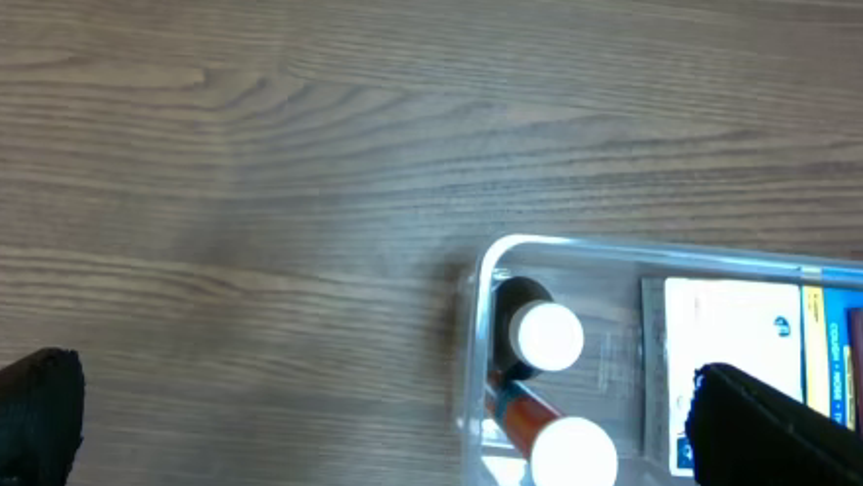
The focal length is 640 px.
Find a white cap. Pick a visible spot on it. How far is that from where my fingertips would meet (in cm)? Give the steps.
Where the fingertips would meet: at (378, 386), depth ≈ 9.5 cm
White cap: at (574, 451), depth ≈ 24.8 cm
Forward = object depth − fingertip depth = 24.8 − 9.5 = 15.3 cm
Right of the fingertips ≈ 7.5 cm
Down from the fingertips ≈ 8.0 cm
Total distance = √(forward² + right² + down²) = √(15.3² + 7.5² + 8.0²) = 18.8 cm
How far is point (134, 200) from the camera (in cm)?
38.9
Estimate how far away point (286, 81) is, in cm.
40.9
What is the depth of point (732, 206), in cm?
41.7
